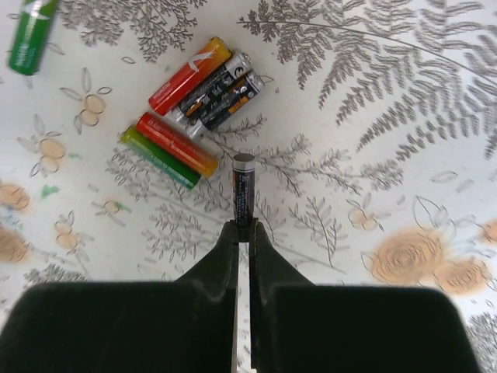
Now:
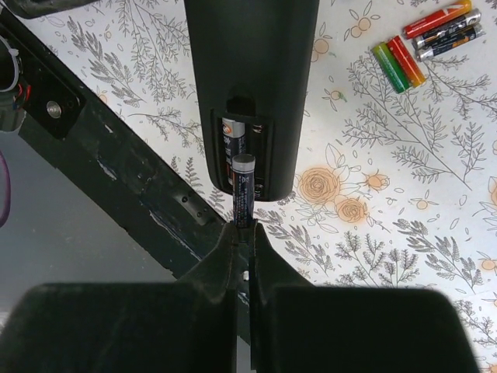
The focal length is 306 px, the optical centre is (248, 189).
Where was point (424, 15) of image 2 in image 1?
[170, 73]
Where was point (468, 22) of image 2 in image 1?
[235, 75]
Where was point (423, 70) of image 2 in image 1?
[211, 148]
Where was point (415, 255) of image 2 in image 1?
hidden
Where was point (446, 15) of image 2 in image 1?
[195, 71]
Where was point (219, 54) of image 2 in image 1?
moved
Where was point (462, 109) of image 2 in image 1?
[290, 185]
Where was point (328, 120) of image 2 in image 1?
[121, 238]
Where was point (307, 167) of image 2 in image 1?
hidden
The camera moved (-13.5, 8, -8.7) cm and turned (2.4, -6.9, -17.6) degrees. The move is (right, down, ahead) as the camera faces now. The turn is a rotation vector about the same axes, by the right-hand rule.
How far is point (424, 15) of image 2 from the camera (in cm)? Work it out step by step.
Match in image 1: (170, 73)
Lens distortion: small
Corrected for the turn = (170, 73) rotated by (-2.4, 6.9, 17.6) degrees = (244, 77)
Parallax in x = 244 - 424 = -180 px
Pixels from centre = 244 - 248 = -4 px
Depth = (focal length * move right - pixels from centre * move ahead) / parallax = (306 * (-13.5) - (-4) * (-8.7)) / (-180) = (-4131 - 34.8) / (-180) = -4165.8 / (-180) = 23.1 cm
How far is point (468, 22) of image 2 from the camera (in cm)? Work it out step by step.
Match in image 1: (235, 75)
Lens distortion: small
Corrected for the turn = (235, 75) rotated by (-2.4, 6.9, 17.6) degrees = (304, 95)
Parallax in x = 304 - 468 = -164 px
Pixels from centre = 304 - 248 = 56 px
Depth = (focal length * move right - pixels from centre * move ahead) / parallax = (306 * (-13.5) - 56 * (-8.7)) / (-164) = (-4131 - (-487.2)) / (-164) = -3643.8 / (-164) = 22.2 cm
